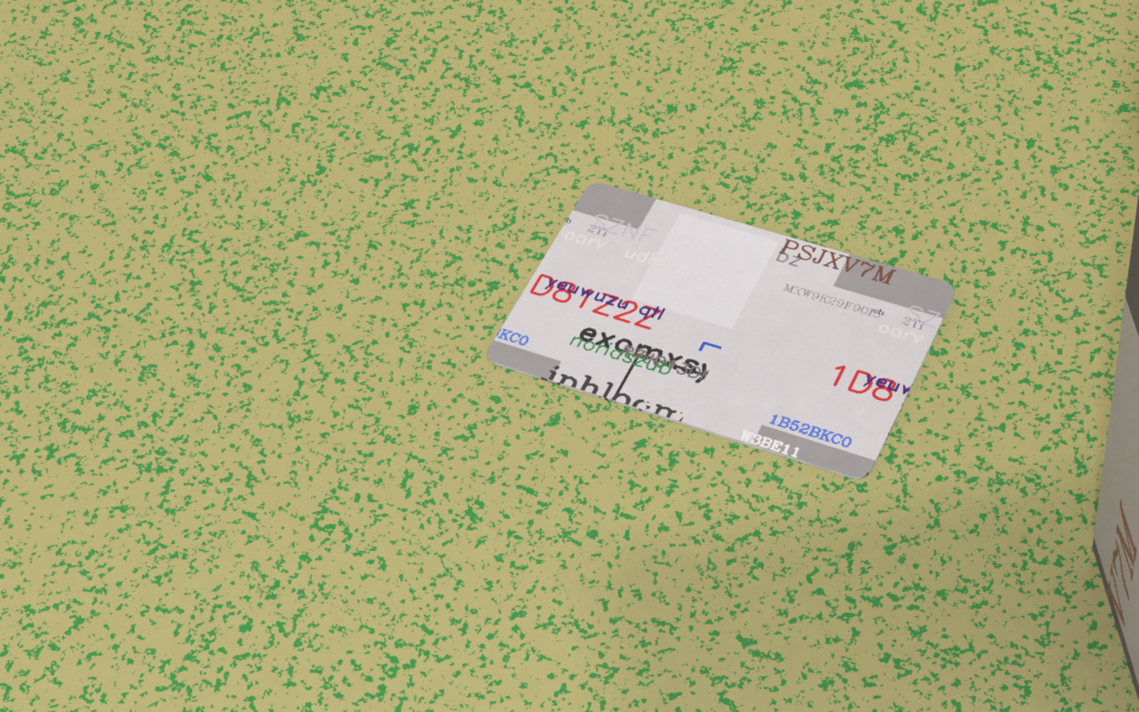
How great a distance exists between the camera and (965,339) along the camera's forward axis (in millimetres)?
499

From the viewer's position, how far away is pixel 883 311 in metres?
0.504

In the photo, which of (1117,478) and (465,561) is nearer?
(1117,478)

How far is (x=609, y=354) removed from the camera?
50.4 cm

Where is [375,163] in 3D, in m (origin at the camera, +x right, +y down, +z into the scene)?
(-0.044, -0.044, 0.546)

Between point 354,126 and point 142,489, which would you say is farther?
point 354,126

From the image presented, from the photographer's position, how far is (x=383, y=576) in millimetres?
476

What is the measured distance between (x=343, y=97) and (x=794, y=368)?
0.133 metres

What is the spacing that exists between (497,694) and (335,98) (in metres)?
0.167

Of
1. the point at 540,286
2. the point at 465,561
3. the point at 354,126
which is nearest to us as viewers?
the point at 465,561

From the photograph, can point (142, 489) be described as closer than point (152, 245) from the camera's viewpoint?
Yes

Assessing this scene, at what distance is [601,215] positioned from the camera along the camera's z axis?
1.734 feet

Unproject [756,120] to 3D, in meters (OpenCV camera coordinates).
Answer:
(0.042, -0.053, 0.543)

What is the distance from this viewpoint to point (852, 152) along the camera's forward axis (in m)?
0.534

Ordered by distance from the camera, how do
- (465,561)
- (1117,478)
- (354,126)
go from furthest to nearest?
(354,126) > (465,561) > (1117,478)

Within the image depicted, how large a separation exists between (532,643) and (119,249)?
0.470 feet

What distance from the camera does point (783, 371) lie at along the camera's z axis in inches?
19.57

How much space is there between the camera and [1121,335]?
41.1 cm

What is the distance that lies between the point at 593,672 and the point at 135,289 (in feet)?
0.473

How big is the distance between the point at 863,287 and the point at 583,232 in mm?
63

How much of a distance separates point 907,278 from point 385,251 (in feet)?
0.374

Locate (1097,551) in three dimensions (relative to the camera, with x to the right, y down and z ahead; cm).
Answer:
(10.1, 3.7, 45.9)

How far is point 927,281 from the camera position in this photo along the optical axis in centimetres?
50.8
